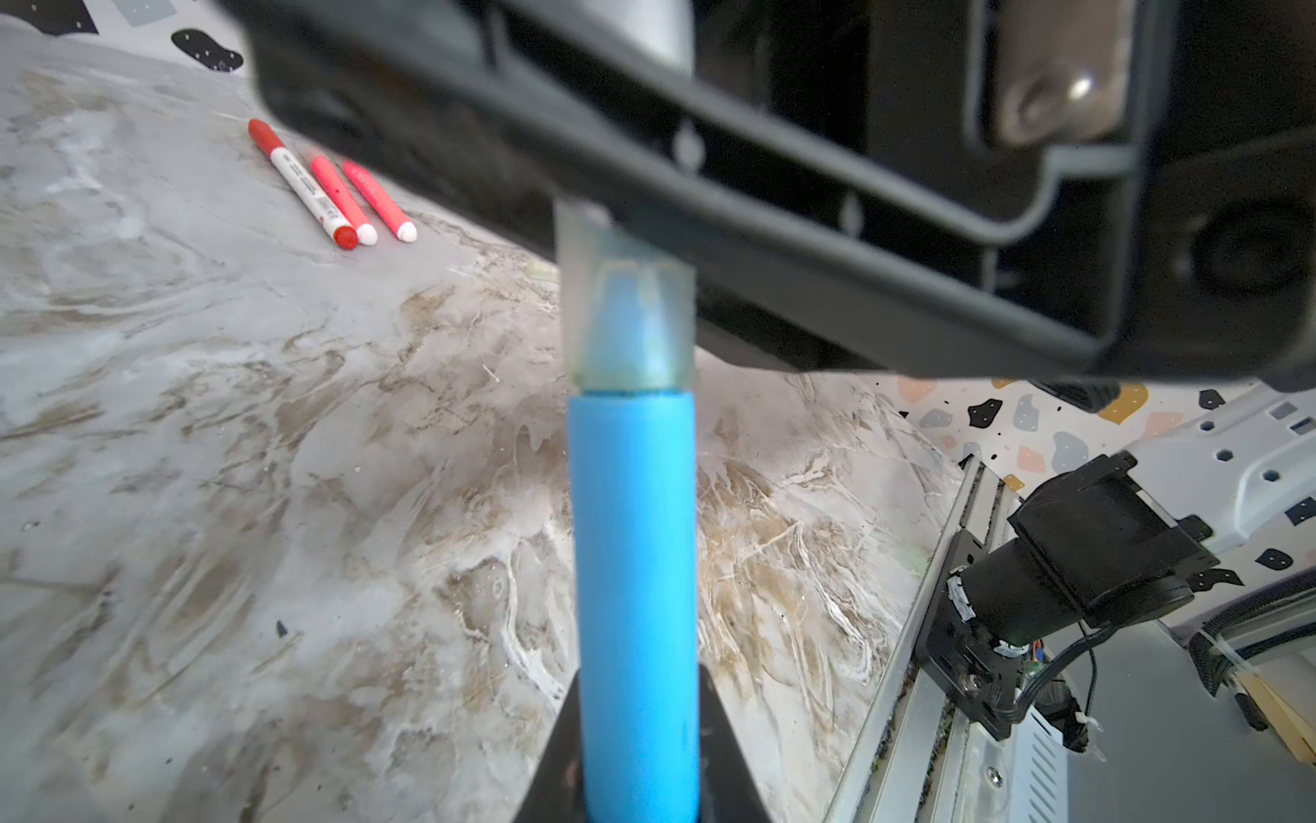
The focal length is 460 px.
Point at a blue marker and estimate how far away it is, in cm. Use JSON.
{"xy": [655, 681], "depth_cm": 5.6}
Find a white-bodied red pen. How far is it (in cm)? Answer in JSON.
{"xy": [285, 161], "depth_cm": 35.3}
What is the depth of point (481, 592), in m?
0.22
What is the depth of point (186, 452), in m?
0.21
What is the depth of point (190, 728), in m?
0.15
